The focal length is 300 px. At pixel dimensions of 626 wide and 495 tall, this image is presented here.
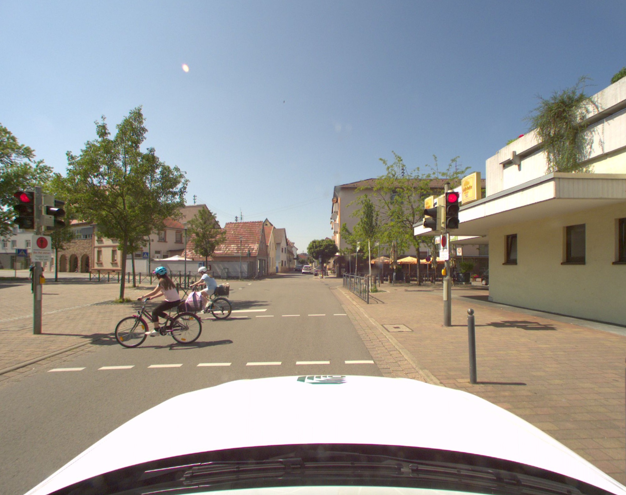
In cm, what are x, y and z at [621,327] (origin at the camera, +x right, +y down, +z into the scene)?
(631, 163, 593)

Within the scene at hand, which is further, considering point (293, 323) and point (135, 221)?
point (135, 221)

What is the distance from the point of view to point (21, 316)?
9.05 meters

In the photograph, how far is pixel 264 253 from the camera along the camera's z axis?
42.8m

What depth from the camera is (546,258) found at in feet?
27.8

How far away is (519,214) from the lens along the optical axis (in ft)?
26.5

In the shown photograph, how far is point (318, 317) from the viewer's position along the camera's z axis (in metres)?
8.14

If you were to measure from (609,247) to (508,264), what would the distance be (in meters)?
3.32

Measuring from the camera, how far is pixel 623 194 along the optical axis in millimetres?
5900

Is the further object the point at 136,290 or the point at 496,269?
the point at 136,290

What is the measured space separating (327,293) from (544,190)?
11.1 metres

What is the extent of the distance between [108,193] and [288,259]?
59.7 meters

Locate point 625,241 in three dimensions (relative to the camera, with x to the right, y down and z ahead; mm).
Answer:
(6908, -123, 6505)

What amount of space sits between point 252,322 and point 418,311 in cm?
483

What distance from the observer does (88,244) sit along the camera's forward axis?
44782mm

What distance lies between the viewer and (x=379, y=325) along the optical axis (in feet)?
22.8

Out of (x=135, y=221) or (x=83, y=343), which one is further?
(x=135, y=221)

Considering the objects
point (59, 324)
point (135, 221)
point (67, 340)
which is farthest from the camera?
point (135, 221)

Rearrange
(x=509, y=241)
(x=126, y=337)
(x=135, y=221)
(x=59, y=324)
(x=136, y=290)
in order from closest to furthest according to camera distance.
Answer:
(x=126, y=337) → (x=59, y=324) → (x=509, y=241) → (x=135, y=221) → (x=136, y=290)

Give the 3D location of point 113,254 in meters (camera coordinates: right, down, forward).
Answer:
(-27.81, 1.08, 41.91)

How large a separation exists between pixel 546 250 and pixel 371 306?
528cm

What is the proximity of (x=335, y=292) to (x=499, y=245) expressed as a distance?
29.6 feet

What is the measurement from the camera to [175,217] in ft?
44.1
